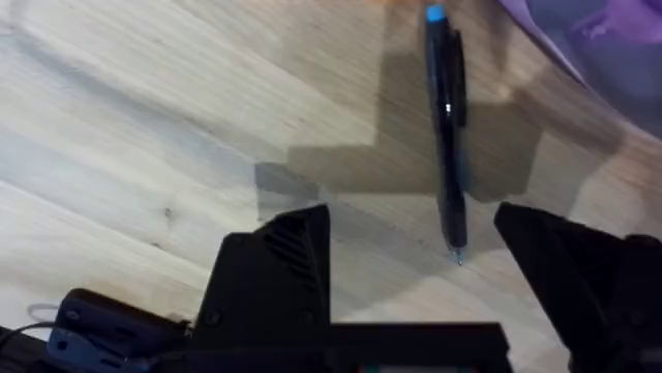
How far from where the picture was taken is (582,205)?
8.66 inches

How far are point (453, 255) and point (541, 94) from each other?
106 millimetres

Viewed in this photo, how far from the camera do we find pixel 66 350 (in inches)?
10.73

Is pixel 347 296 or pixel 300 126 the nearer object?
pixel 300 126

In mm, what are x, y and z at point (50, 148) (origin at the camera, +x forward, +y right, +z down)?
(205, -151, -23)

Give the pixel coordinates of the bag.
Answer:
(594,41)

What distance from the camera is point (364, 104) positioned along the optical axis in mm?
191

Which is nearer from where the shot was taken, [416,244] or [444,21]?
[444,21]

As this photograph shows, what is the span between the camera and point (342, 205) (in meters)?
0.221

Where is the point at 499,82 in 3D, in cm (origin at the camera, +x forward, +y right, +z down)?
(18.5, 8.4, -5.3)

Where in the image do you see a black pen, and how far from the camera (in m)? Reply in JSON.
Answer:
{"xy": [445, 135], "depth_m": 0.190}

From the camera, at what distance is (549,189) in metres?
0.215

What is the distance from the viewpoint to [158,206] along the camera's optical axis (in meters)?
0.223

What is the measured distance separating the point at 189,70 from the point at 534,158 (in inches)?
7.30

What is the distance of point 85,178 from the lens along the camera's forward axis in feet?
0.701

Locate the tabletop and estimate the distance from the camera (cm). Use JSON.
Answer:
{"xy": [155, 123], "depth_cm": 19.7}

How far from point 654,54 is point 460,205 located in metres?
0.121

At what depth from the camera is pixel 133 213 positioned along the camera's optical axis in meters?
0.225

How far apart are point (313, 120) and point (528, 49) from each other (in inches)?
4.24

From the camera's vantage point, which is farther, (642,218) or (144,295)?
(144,295)
